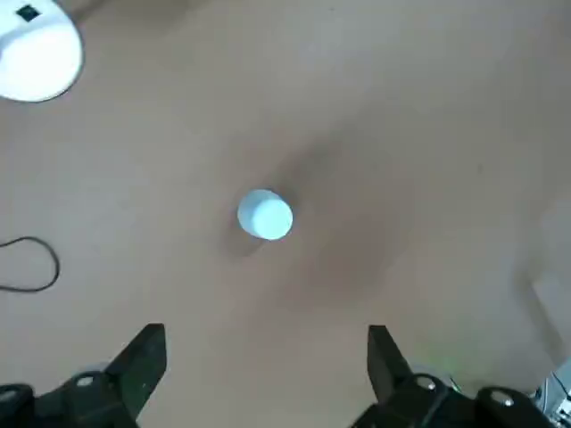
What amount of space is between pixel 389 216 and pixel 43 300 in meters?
0.557

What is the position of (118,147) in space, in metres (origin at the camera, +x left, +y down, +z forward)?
(0.239, -0.101, 0.487)

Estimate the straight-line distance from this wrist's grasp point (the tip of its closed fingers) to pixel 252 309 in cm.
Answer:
42.9

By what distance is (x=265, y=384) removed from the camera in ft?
1.943

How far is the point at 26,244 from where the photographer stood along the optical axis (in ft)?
1.545

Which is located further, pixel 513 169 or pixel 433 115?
pixel 513 169

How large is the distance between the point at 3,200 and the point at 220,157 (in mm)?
295

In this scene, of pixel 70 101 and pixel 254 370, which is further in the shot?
pixel 254 370

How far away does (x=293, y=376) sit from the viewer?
60.5 centimetres

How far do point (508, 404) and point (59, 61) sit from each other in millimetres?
562

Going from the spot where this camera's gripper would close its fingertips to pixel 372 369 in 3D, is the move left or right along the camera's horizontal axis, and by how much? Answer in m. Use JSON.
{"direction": "right", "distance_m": 0.041}

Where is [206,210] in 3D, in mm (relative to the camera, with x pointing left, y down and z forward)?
(123, -12, 532)

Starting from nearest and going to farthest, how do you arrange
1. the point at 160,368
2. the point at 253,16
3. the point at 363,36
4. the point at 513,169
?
the point at 160,368 < the point at 253,16 < the point at 363,36 < the point at 513,169

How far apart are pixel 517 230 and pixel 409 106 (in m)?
0.352

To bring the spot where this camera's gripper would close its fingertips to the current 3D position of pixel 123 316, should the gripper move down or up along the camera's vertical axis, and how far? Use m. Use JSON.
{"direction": "down", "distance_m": 0.095}

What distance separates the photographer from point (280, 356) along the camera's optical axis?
594mm

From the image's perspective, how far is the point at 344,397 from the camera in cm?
63.9

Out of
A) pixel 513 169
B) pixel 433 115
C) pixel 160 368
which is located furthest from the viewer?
pixel 513 169

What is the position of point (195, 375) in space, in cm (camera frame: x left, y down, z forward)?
(14.8, 25.4, 55.7)

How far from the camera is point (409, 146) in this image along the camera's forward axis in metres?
0.613

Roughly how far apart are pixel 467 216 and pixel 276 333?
427mm

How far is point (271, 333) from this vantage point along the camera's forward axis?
58.5 centimetres

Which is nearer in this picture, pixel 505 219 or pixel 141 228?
pixel 141 228

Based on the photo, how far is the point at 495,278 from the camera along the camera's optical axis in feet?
2.305

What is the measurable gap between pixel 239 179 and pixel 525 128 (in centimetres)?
57.6

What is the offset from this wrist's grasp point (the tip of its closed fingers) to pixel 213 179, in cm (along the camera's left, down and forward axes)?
(10.4, -11.1, 37.3)

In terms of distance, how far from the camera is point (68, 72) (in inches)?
17.80
